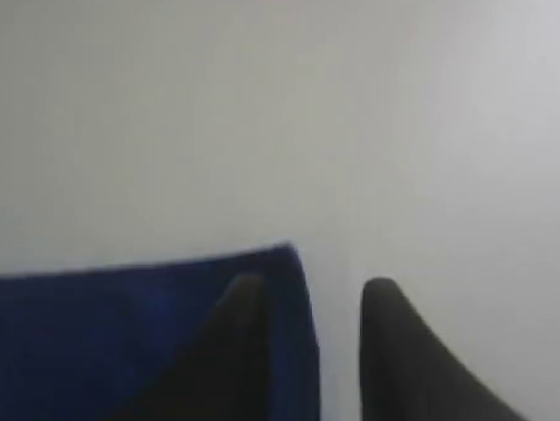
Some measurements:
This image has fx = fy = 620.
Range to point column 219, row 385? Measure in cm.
~8.1 centimeters
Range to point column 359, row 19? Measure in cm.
~27.1 centimeters
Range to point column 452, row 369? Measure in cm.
~8.6 centimeters
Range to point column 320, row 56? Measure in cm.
~26.3 centimeters
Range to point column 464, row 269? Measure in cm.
~22.6 centimeters
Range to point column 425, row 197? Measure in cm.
~23.7 centimeters
